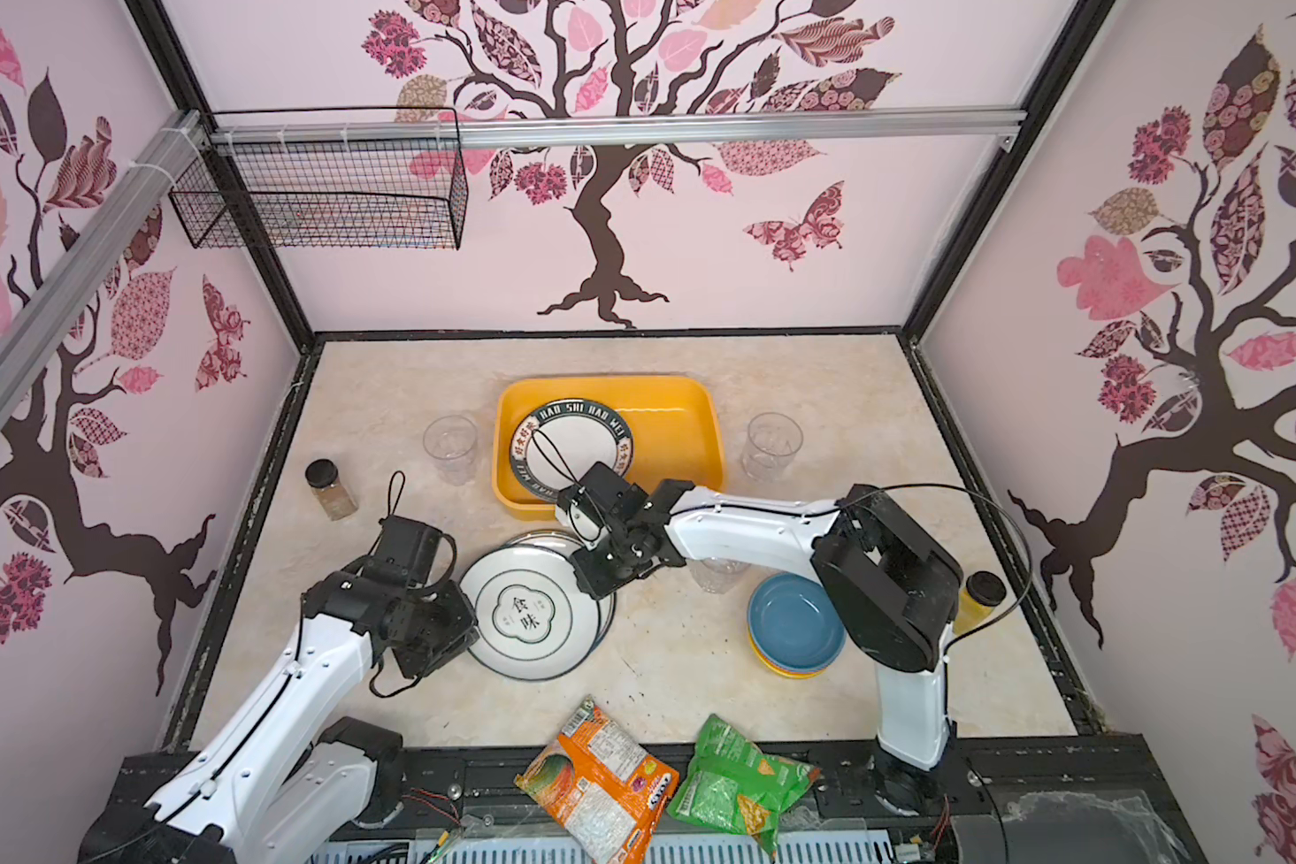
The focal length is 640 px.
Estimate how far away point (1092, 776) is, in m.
0.774
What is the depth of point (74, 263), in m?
0.693
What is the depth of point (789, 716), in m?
0.815
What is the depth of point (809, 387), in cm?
115.6
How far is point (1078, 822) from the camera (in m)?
0.734
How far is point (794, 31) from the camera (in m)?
0.858
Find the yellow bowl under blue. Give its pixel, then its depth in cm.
(791, 675), 79.7 cm
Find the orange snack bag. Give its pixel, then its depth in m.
(600, 790), 0.735 m
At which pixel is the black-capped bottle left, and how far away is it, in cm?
(334, 500), 94.5 cm
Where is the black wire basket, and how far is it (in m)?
(378, 194), 0.809 m
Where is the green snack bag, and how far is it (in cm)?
(732, 784), 71.4 cm
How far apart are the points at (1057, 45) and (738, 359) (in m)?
0.629
